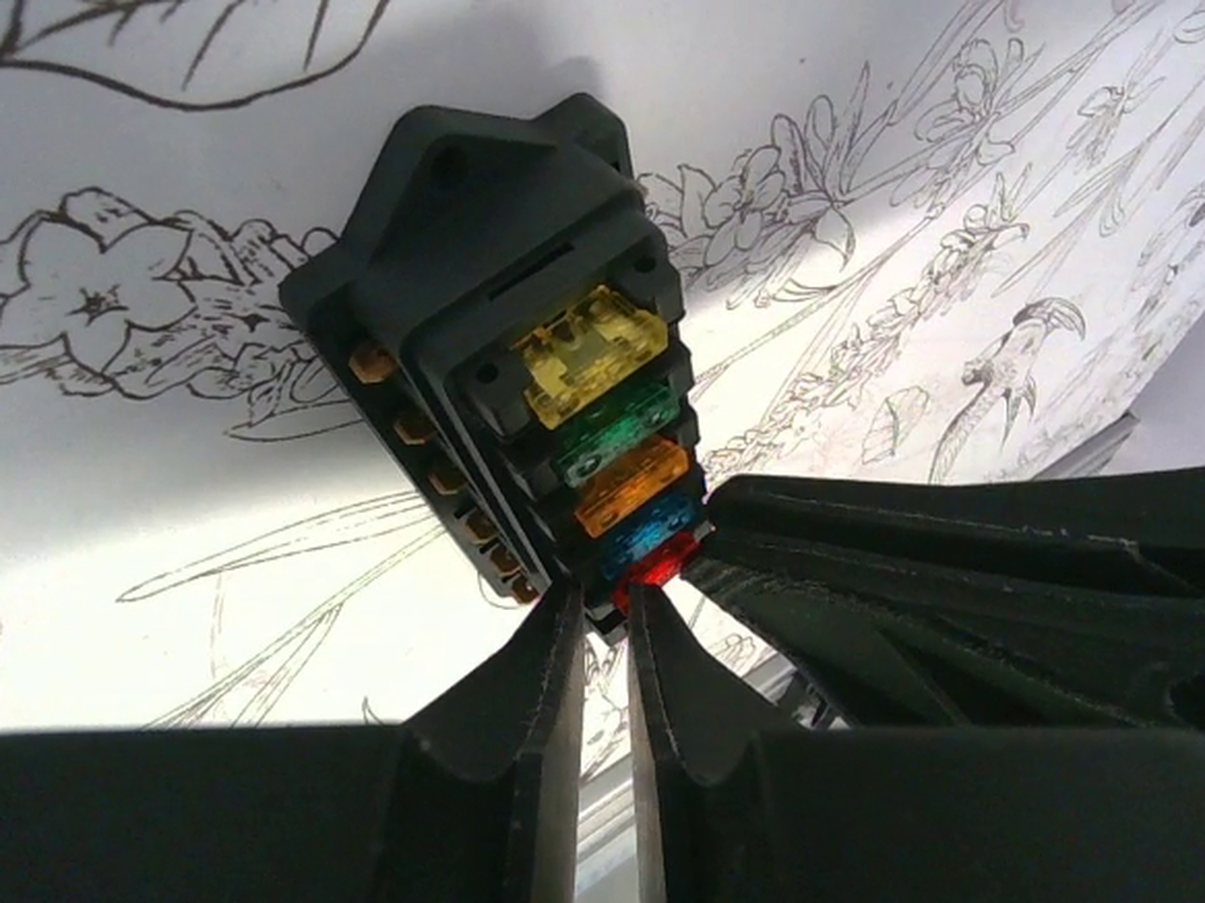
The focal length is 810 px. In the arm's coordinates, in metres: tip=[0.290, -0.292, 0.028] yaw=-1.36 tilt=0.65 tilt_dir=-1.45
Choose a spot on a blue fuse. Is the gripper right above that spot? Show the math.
Blue fuse: pixel (674, 511)
Spot straight below the gripper: (579, 596)
Gap right in the image ≈ 0.016 m
Gap up in the image ≈ 0.019 m
Image right, in the arm's axes = (cos(yaw), sin(yaw)) = (cos(-1.36), sin(-1.36)) = (0.209, -0.978)
Image up, in the arm's axes = (-sin(yaw), cos(yaw)) = (0.978, 0.209)
Move = gap right × image right + gap up × image up = 0.016 × (0.209, -0.978) + 0.019 × (0.978, 0.209) = (0.022, -0.012) m
Goal = tip + move = (0.290, -0.292) + (0.022, -0.012) = (0.312, -0.304) m
Length of the move = √(0.022² + (-0.012)²) = 0.025 m
Lined up (within 0.02 m)? 0.025 ≥ 0.02, so no
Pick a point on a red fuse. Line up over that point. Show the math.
Red fuse: pixel (660, 567)
Spot straight below the gripper: (579, 596)
Gap right in the image ≈ 0.013 m
Gap up in the image ≈ 0.006 m
Image right, in the arm's axes = (cos(yaw), sin(yaw)) = (cos(-1.36), sin(-1.36)) = (0.209, -0.978)
Image up, in the arm's axes = (-sin(yaw), cos(yaw)) = (0.978, 0.209)
Move = gap right × image right + gap up × image up = 0.013 × (0.209, -0.978) + 0.006 × (0.978, 0.209) = (0.009, -0.011) m
Goal = tip + move = (0.290, -0.292) + (0.009, -0.011) = (0.299, -0.303) m
Length of the move = √(0.009² + (-0.011)²) = 0.014 m
Lined up before the move (within 0.02 m)? 0.014 < 0.02, so yes
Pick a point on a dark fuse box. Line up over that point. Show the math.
Dark fuse box: pixel (495, 308)
Spot straight below the gripper: (579, 596)
Gap right in the image ≈ -0.005 m
Gap up in the image ≈ 0.067 m
Image right, in the arm's axes = (cos(yaw), sin(yaw)) = (cos(-1.36), sin(-1.36)) = (0.209, -0.978)
Image up, in the arm's axes = (-sin(yaw), cos(yaw)) = (0.978, 0.209)
Move = gap right × image right + gap up × image up = -0.005 × (0.209, -0.978) + 0.067 × (0.978, 0.209) = (0.064, 0.019) m
Goal = tip + move = (0.290, -0.292) + (0.064, 0.019) = (0.354, -0.273) m
Length of the move = √(0.064² + 0.019²) = 0.067 m
Lined up before the move (within 0.02 m)? 0.067 ≥ 0.02, so no
